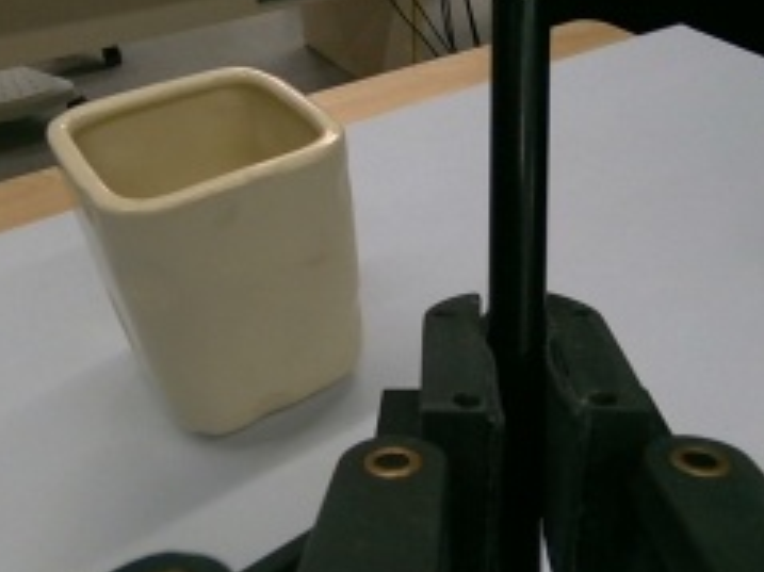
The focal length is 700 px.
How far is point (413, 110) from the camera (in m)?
0.471
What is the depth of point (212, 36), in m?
2.190
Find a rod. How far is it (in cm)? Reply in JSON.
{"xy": [516, 292], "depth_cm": 8.7}
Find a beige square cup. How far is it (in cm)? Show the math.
Position in the image: (202, 158)
Edge pixels: (173, 80), (297, 399)
Size in the image = √((297 - 173)² + (399 - 80)²) = 342 px
Physical size ≈ 12.6 cm
Distance from the camera = focal length × physical size / size in the image = 700 × 12.6 / 342 = 25.8 cm
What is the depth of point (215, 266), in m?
0.212
